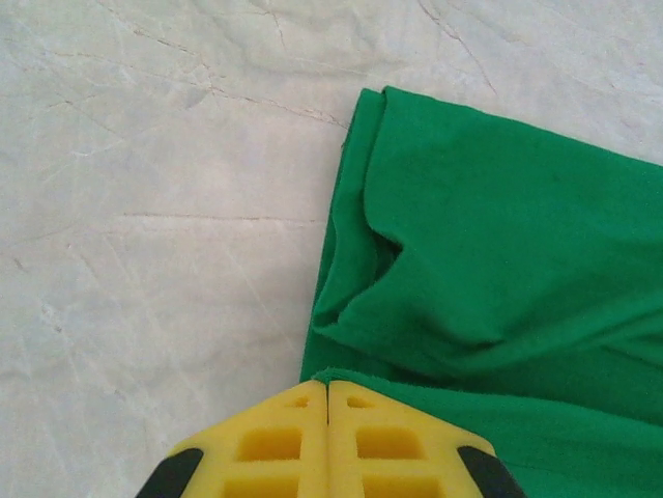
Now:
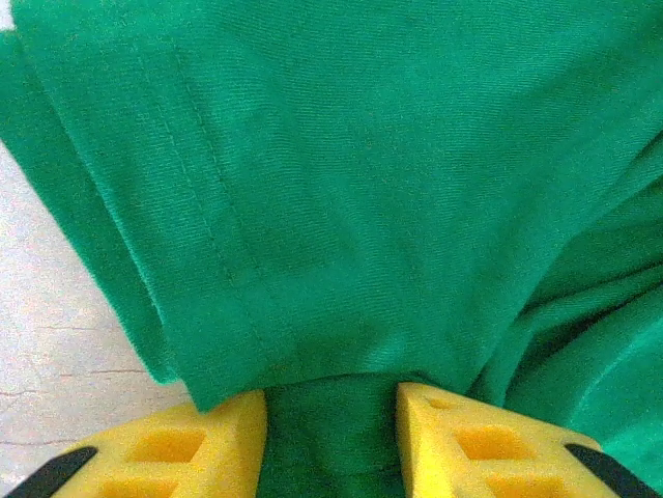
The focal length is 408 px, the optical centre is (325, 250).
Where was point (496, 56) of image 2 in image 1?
out of view
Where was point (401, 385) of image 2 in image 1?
on the gripper
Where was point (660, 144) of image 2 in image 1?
out of view
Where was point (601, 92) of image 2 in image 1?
out of view
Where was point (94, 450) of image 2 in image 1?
on the gripper
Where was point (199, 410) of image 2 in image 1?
on the gripper
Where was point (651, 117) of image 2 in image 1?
out of view
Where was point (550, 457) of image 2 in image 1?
on the gripper
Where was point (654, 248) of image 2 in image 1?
out of view
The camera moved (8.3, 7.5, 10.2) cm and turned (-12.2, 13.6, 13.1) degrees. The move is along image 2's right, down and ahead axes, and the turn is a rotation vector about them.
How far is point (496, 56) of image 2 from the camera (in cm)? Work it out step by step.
Match in image 1: out of view, so can't triangulate
Depth by eye: about 8.6 cm
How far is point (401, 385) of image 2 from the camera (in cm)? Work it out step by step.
Match in image 1: it moves with the camera, so can't triangulate
Depth by eye: about 8.7 cm
